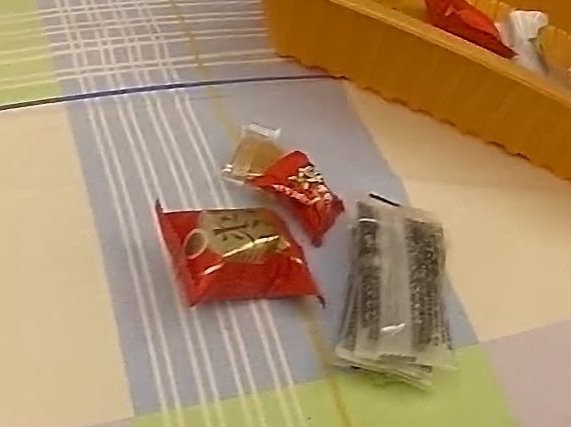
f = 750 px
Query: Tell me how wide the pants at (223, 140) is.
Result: I can't tell, because I don't see any pants.
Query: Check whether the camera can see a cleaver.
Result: no
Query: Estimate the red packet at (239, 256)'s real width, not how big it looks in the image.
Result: 0.036 metres
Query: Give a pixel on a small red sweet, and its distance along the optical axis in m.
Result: (300, 186), 0.320 metres
